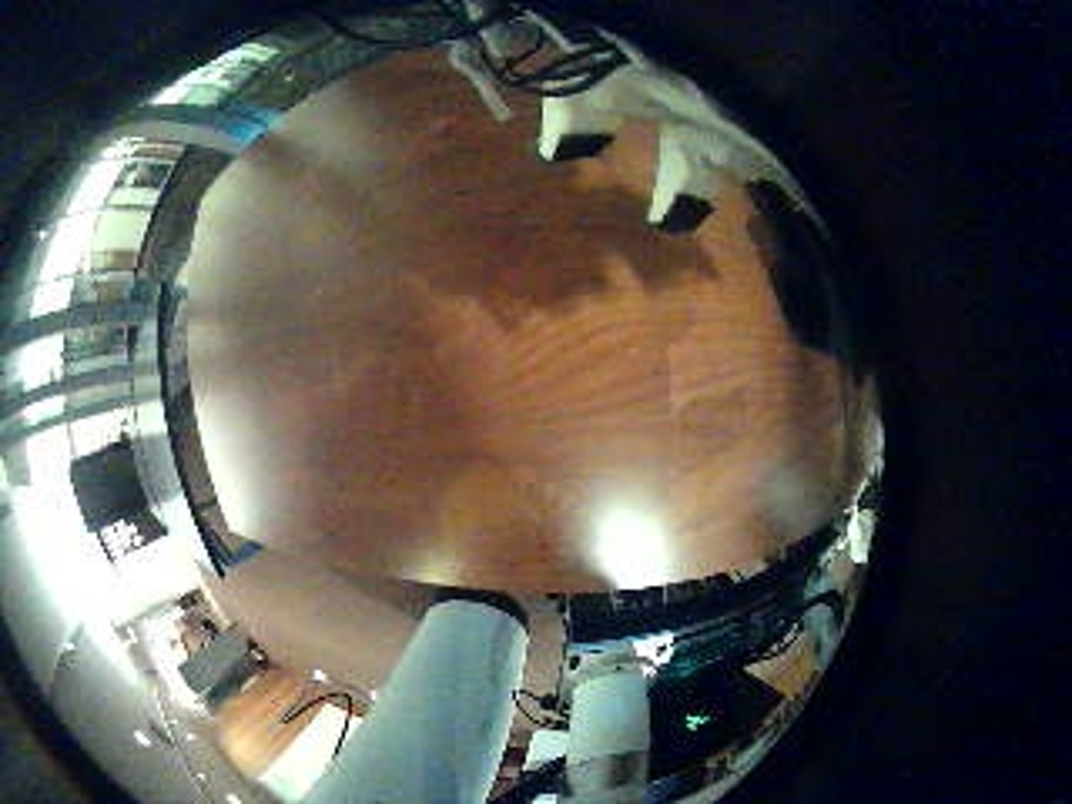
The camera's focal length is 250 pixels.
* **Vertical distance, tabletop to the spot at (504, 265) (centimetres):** 0.0
